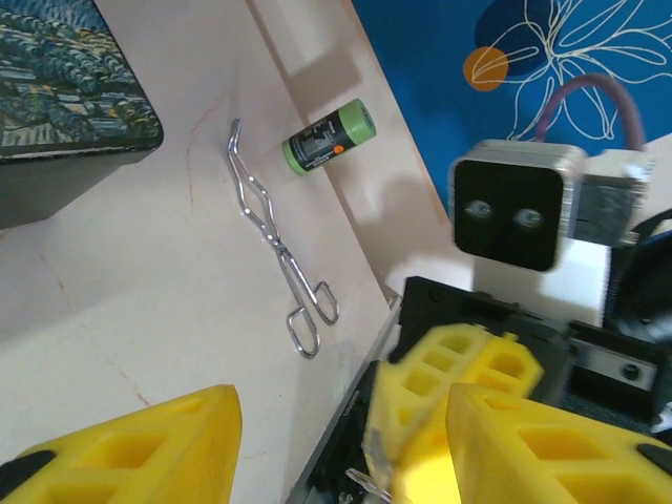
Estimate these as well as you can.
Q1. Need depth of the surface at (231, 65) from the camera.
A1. approximately 47.4 cm

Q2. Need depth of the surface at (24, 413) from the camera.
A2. approximately 17.6 cm

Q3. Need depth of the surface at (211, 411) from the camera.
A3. approximately 7.7 cm

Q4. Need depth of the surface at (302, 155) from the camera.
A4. approximately 50.2 cm

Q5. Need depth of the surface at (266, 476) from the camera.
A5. approximately 28.2 cm

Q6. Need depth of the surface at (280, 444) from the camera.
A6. approximately 30.6 cm

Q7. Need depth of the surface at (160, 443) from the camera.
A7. approximately 7.0 cm

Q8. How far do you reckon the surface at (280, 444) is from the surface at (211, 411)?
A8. approximately 25.7 cm

